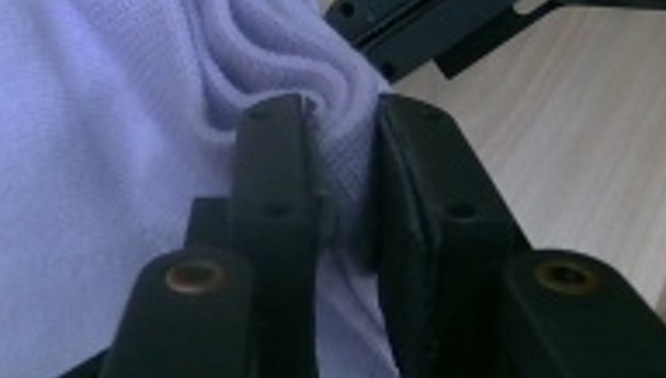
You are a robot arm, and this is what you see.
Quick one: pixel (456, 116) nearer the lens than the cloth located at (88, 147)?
no

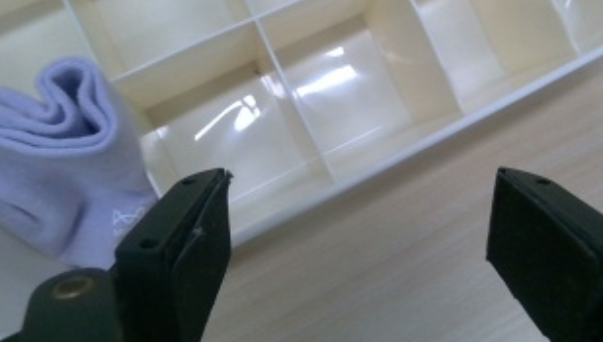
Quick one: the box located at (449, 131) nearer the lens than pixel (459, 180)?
yes

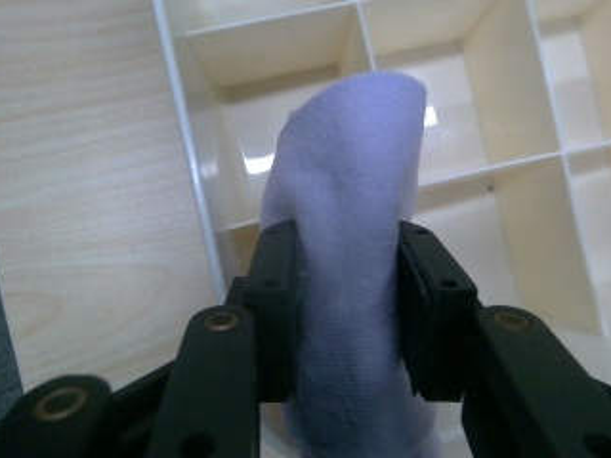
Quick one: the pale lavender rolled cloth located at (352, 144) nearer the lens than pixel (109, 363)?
yes

